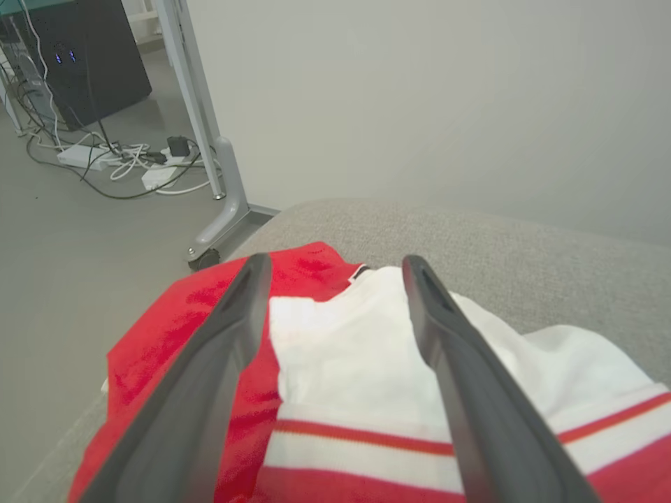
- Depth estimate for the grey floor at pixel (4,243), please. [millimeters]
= 939
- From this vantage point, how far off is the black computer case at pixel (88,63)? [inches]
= 52.1
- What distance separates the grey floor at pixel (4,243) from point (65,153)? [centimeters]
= 44.3
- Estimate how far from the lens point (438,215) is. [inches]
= 11.9
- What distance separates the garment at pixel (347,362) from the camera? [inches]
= 4.9
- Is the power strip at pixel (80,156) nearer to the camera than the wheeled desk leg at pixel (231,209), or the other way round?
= wheeled desk leg
